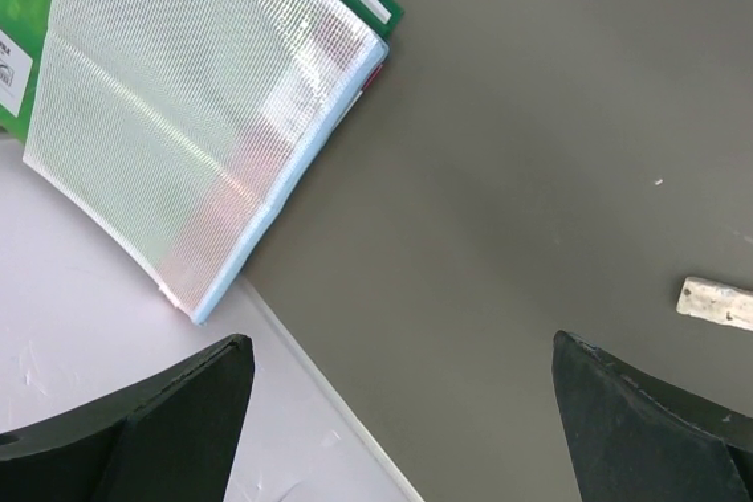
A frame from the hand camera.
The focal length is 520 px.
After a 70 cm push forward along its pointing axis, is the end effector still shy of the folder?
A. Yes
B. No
B
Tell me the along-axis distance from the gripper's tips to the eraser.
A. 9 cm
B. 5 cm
A
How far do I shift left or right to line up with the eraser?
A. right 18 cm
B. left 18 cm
A
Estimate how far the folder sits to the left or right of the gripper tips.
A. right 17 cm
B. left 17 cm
B
